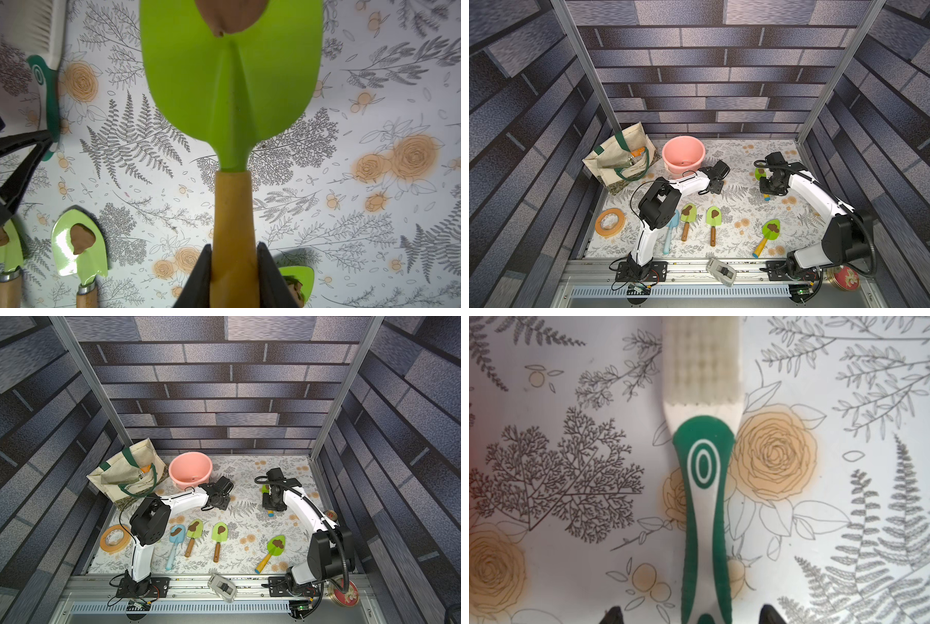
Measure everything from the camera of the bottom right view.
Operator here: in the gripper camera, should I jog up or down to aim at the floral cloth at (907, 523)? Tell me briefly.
Camera frame says up.

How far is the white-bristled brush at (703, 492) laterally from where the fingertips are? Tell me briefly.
Maybe 7 millimeters right.

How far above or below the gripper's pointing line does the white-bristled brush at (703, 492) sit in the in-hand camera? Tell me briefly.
Shift 34 millimeters up to line up.

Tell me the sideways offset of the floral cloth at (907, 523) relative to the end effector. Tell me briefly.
That's 98 millimeters right.

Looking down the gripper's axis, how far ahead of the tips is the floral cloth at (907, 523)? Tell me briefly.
Approx. 29 millimeters.

